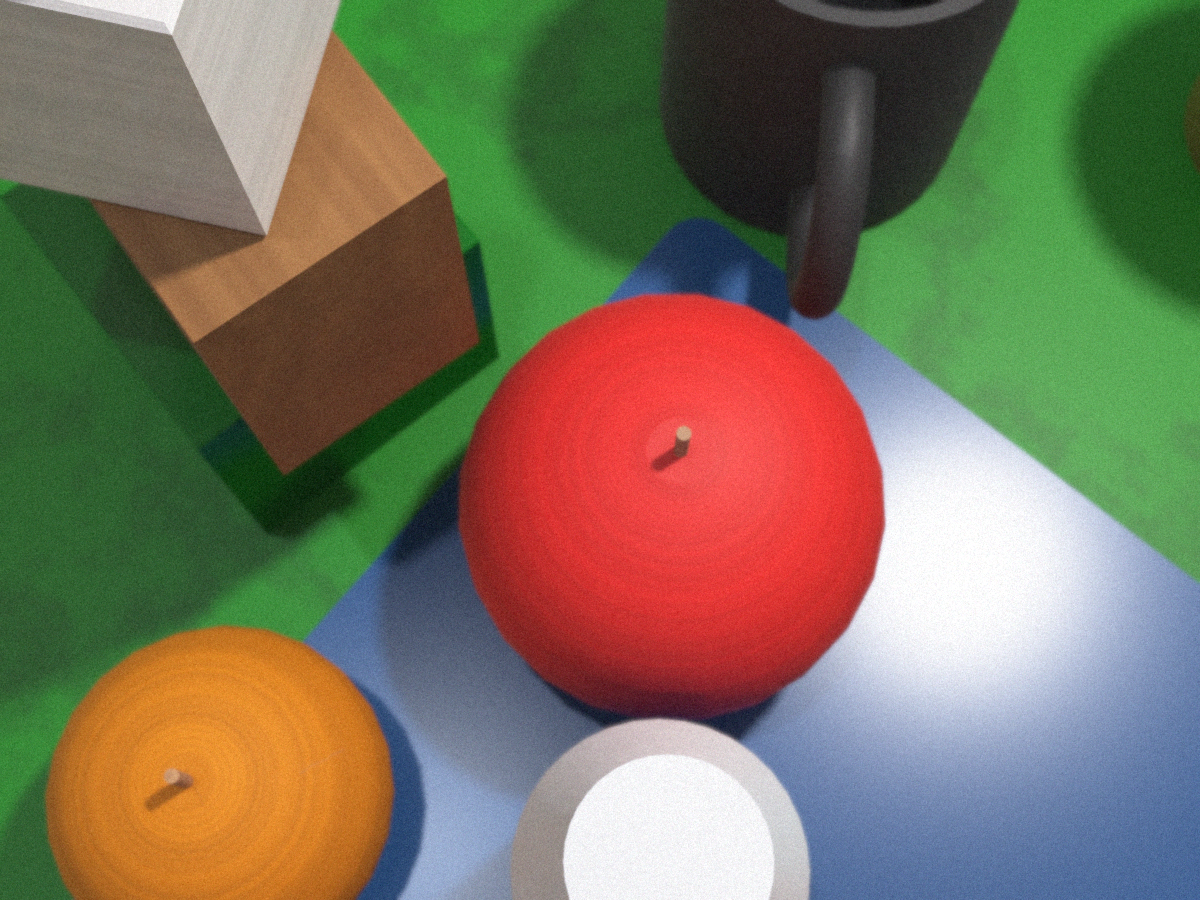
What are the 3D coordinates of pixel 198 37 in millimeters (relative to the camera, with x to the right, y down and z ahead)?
(-46, -47, 186)

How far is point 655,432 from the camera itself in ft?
0.921

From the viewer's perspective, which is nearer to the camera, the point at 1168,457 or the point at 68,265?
the point at 68,265

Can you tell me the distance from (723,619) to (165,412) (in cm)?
14.8

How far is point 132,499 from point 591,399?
0.410ft

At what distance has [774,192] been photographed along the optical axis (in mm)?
355

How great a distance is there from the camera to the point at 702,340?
29.1 cm

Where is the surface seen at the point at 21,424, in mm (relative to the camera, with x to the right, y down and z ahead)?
(-129, -6, 361)

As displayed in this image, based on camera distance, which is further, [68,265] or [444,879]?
[444,879]

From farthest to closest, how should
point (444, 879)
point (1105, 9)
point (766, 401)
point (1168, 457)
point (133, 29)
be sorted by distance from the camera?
point (1105, 9)
point (1168, 457)
point (444, 879)
point (766, 401)
point (133, 29)

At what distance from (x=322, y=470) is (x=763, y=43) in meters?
0.128

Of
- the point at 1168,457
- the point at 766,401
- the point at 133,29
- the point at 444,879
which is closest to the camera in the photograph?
the point at 133,29

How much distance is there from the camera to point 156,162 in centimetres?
21.3

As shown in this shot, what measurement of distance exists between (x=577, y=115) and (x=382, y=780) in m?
0.166

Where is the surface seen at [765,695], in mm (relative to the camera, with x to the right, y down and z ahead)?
(31, 46, 302)

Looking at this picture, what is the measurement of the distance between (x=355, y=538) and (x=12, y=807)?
90mm

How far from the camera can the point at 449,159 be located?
1.246ft

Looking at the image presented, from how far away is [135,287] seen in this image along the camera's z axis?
301 millimetres

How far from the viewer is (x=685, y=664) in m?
0.285

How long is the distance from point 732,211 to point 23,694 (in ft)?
0.619

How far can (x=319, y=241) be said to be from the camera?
0.230m

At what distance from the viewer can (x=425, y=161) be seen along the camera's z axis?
233 mm
